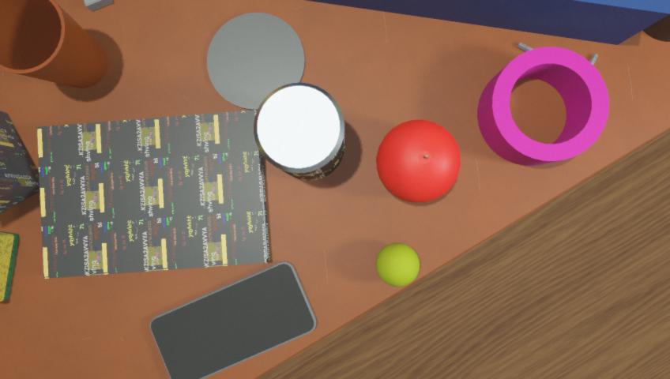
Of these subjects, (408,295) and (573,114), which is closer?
(573,114)

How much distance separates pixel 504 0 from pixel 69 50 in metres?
0.396

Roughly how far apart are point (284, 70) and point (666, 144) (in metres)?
1.104

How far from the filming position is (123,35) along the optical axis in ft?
1.561

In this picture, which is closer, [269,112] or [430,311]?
[269,112]

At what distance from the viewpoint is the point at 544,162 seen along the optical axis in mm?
423

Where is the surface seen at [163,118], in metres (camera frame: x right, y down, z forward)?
(-0.173, -0.072, 0.450)

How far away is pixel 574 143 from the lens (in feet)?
1.351

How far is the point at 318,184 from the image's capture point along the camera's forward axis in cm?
46.4

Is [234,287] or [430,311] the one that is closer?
[234,287]

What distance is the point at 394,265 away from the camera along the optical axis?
0.417 m

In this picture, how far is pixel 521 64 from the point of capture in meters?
0.416

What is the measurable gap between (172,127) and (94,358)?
0.835 ft

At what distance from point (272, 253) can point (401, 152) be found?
17.3 centimetres

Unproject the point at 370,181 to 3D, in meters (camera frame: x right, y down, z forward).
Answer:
(0.037, -0.008, 0.463)

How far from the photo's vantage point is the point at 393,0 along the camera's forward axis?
44.2 centimetres

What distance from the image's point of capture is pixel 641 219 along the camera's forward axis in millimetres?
1115
